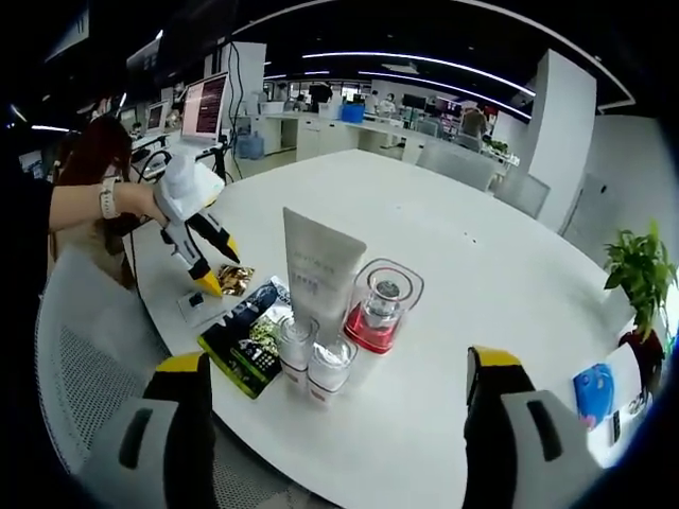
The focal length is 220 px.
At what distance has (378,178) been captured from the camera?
2.511 ft

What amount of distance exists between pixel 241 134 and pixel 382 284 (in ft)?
13.873

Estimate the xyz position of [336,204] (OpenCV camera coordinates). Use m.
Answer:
(-0.001, -0.129, 0.564)

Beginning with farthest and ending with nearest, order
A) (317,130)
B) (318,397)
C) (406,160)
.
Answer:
(317,130), (406,160), (318,397)

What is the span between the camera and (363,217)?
20.41 inches

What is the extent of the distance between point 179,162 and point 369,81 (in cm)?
622.9

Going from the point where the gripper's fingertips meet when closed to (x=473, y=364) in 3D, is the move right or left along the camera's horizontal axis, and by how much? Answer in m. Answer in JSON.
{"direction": "right", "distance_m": 0.053}

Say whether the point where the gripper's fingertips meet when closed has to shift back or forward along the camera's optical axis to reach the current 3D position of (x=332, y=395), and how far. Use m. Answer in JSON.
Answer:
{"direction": "forward", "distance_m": 0.025}

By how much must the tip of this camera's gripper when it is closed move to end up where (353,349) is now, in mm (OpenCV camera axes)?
(-1, 7, 8)

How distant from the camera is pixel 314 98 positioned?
3.607 m

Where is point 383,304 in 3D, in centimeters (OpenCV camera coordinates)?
(2.6, 2.8, 12.1)

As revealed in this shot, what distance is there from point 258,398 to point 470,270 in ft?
1.407

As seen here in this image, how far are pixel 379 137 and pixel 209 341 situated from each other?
346.2 cm

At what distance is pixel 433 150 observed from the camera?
3.499ft

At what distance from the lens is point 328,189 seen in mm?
640

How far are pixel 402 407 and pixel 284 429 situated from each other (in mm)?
129

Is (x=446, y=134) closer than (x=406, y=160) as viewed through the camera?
No

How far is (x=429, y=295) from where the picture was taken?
1.116 ft

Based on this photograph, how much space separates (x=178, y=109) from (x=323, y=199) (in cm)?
347.7

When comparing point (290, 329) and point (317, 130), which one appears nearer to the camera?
point (290, 329)

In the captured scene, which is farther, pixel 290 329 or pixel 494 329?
pixel 494 329

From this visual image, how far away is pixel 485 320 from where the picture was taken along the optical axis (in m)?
0.300

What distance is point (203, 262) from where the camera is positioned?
26.5 centimetres

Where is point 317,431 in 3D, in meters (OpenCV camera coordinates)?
(-0.020, 0.179, 0.174)

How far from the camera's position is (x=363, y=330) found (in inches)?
5.35

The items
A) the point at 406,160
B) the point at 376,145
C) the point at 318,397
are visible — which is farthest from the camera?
the point at 376,145

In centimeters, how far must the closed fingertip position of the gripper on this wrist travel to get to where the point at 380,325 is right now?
1.9
